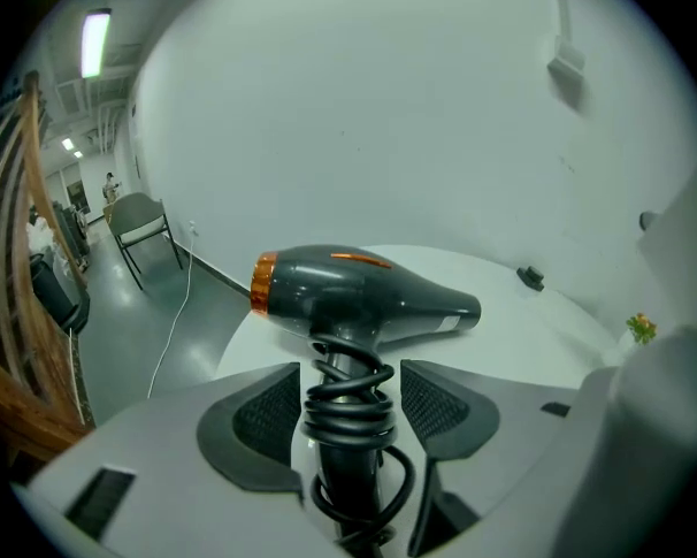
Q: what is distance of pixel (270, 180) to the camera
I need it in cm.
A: approximately 58.0 centimetres
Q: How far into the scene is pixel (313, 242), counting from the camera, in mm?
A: approximately 647 millimetres
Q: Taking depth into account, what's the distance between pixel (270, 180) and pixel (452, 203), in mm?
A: approximately 621 millimetres
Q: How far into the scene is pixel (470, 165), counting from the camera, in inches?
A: approximately 12.6 inches
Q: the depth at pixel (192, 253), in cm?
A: approximately 129.5 centimetres
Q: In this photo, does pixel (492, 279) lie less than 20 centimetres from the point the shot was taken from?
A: no
